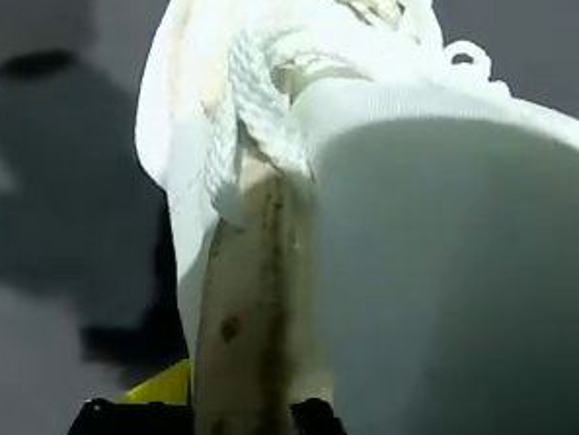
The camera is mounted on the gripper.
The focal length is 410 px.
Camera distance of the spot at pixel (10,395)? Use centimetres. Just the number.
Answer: 15.8
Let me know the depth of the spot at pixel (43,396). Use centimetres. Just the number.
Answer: 16.0
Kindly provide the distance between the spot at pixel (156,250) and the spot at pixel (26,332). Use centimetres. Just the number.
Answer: 7.9
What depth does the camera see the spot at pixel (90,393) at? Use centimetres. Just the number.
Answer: 16.3
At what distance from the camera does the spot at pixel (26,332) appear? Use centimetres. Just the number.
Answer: 16.4
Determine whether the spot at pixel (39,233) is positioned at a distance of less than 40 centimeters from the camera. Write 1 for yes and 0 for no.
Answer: 1
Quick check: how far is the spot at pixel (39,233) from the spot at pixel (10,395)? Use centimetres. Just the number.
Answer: 8.6
